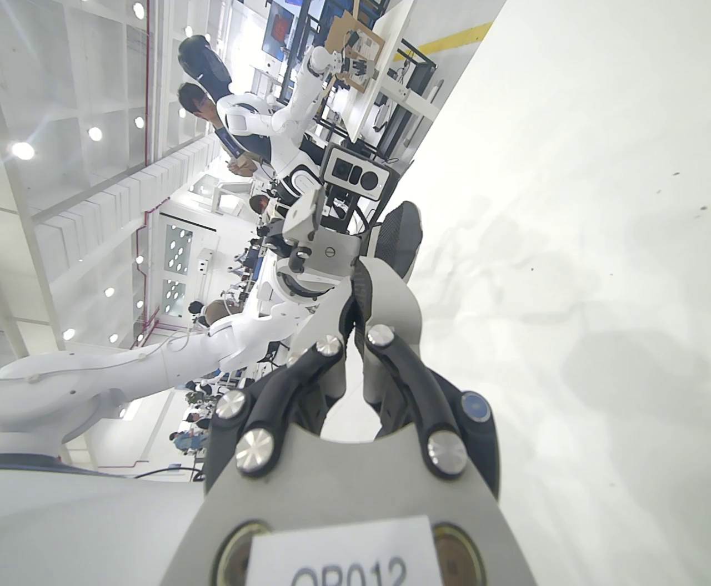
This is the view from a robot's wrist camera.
[request] At what distance from the camera does pixel (528, 441) appear?
a. 0.18 m
b. 0.69 m
c. 0.35 m
d. 1.35 m
[reply] a
[request] Camera-to-pixel (447, 14) range?
a. 1.19 m
b. 0.45 m
c. 1.95 m
d. 0.73 m
[reply] c
[request] Estimate depth: pixel (119, 276).
a. 8.90 m
b. 18.30 m
c. 4.33 m
d. 37.63 m
[reply] c
[request] Next, the distance between pixel (528, 441) and pixel (489, 289).
a. 0.07 m
b. 0.12 m
[reply] b
